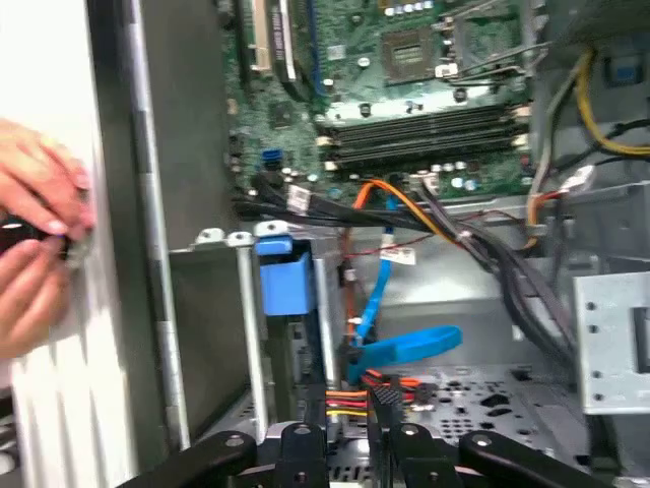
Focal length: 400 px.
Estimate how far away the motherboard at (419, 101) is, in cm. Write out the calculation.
Real span: about 24.7 cm
Edges: (228, 101), (529, 101)
Span in the image = 529 - 228 = 301 px
Distance = focal length * real span / span in the image = 400 * 24.7 / 301 = 32.8 cm
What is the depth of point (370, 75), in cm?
33.1
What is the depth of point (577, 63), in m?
0.293
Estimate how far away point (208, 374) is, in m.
0.275
